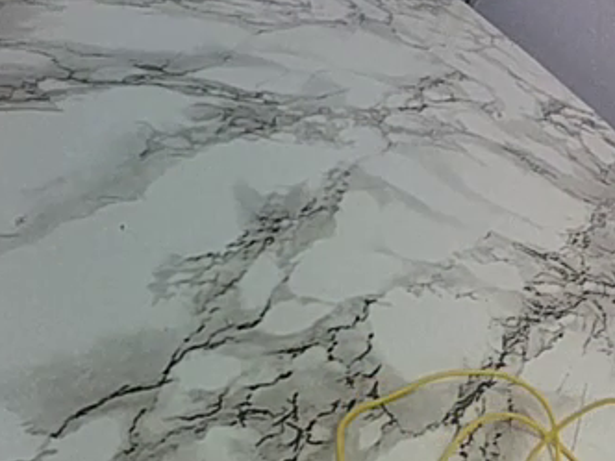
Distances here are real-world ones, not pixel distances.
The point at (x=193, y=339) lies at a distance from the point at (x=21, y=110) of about 12.1 centimeters.
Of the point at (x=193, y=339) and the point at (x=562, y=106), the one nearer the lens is the point at (x=193, y=339).
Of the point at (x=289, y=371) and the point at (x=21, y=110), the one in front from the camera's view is the point at (x=289, y=371).
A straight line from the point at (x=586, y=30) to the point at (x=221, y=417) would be 59.0 centimeters long.
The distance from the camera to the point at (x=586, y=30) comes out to 58.9 centimeters.
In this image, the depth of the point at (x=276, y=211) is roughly 23.8 centimeters.
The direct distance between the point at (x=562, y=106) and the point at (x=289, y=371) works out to 41.2 centimeters.
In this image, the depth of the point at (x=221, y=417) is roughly 16.3 centimeters.
